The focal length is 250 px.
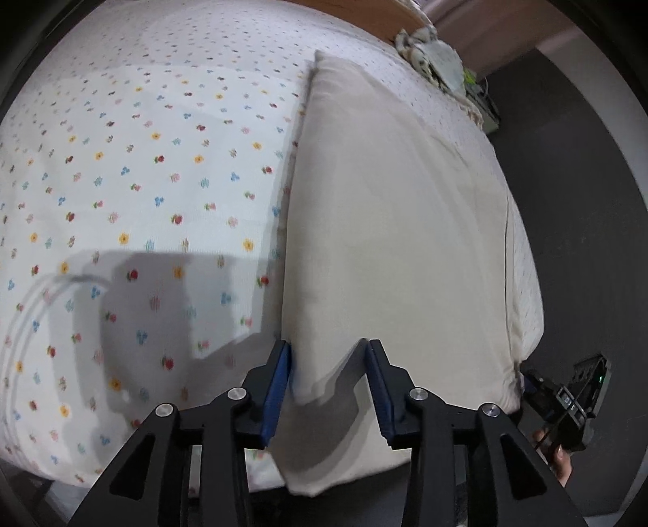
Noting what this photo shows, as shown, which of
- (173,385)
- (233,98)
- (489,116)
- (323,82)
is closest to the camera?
(173,385)

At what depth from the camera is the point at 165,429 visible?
0.053 m

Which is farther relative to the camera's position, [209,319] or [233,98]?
[233,98]

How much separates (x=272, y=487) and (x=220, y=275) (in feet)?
0.507

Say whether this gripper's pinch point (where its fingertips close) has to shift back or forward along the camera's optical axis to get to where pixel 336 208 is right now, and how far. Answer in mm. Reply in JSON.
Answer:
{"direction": "forward", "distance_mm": 26}

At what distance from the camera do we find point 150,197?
0.410 ft

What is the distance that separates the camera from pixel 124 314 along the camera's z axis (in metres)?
0.103

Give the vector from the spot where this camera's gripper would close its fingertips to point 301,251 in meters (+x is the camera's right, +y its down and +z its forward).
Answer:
(-0.014, -0.050, 0.009)

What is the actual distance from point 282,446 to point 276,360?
67 mm

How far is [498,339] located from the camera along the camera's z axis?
10.19 inches

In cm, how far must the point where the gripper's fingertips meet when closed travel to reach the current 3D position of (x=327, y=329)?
0.7

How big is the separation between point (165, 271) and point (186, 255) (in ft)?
0.055

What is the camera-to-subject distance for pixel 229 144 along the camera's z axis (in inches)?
6.26

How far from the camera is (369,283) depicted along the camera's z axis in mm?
158

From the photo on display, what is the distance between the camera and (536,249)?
3.369ft

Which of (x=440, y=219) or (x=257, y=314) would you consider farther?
(x=440, y=219)

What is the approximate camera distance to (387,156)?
20.8cm

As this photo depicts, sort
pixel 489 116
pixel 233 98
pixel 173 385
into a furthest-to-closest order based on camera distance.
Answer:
pixel 489 116 → pixel 233 98 → pixel 173 385

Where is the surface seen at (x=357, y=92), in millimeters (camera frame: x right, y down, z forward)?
(35, -211, 222)

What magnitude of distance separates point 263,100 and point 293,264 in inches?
7.00

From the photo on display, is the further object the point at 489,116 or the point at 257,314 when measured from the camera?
the point at 489,116

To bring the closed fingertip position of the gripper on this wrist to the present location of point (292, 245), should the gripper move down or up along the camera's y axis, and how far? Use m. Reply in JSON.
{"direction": "up", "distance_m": 0.054}

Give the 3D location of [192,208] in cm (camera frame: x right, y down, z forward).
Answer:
(-8.6, -4.5, 13.8)

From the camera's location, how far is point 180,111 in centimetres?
14.5

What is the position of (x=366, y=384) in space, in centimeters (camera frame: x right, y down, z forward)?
(2.4, 6.4, 13.7)

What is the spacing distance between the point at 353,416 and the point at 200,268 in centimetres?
12.8

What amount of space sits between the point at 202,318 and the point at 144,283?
4.1 cm
